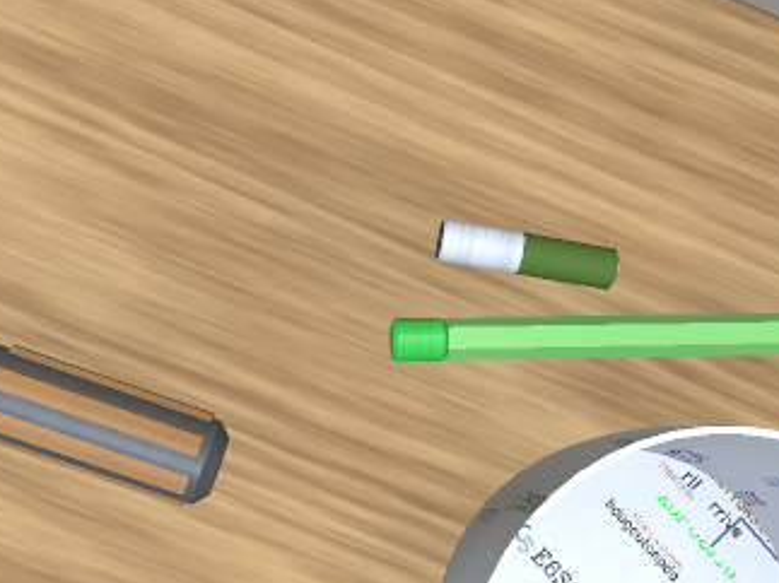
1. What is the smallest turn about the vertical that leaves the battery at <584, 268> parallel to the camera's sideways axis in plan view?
about 9 deg
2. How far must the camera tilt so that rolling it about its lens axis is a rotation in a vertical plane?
about 82 deg
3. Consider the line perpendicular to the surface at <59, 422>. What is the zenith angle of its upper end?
about 7 deg
